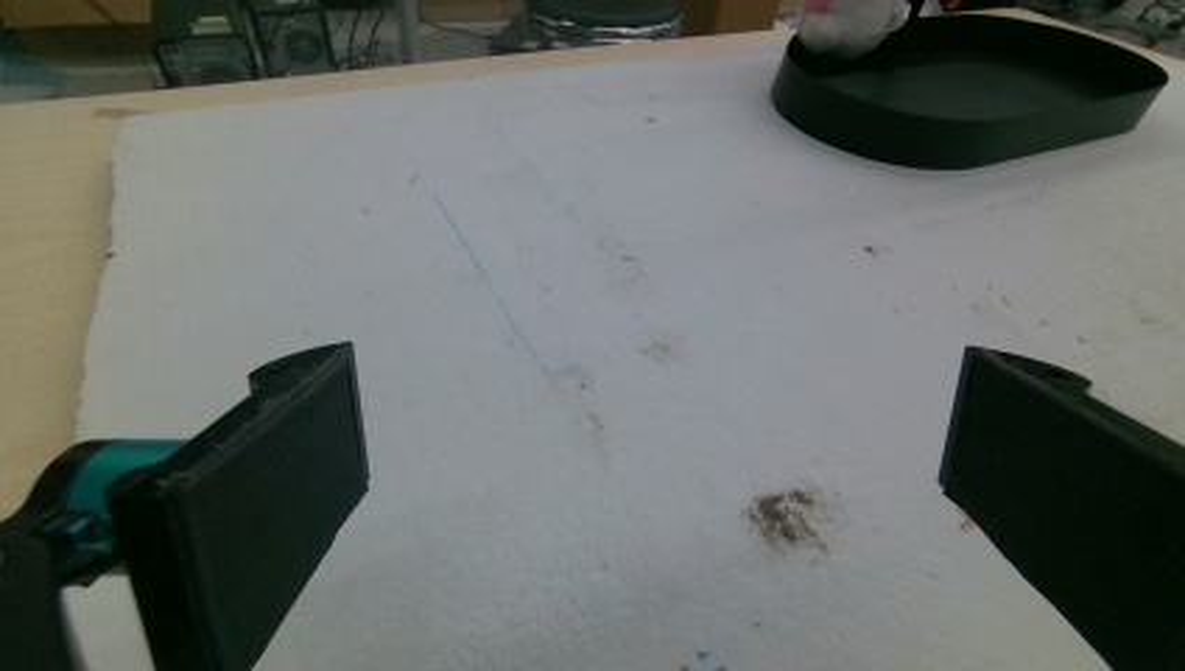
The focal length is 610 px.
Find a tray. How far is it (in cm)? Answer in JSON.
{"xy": [982, 90], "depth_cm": 44.8}
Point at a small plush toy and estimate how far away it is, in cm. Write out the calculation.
Location: (845, 34)
Opposite edges: (797, 29), (895, 29)
Span in pixels = 895 − 797 = 98 px
Real span ≈ 7.0 cm
Depth = focal length × real span ÷ span in pixels = 610 × 7.0 ÷ 98 = 43.6 cm
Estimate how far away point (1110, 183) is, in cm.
35.2
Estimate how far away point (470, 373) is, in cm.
20.6
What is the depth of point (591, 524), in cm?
16.9
